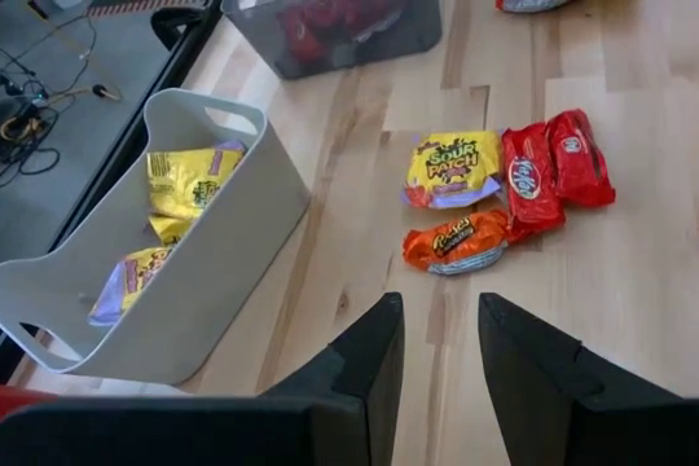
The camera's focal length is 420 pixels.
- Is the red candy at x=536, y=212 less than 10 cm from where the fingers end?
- no
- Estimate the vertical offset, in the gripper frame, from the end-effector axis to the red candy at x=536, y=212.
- down: 2.0 cm
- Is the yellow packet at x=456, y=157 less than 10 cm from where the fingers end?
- no
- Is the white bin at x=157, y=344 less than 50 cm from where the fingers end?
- yes
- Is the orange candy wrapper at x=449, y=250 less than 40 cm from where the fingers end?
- yes
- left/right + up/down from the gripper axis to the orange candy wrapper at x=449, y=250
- right: 1.8 cm, down: 4.3 cm
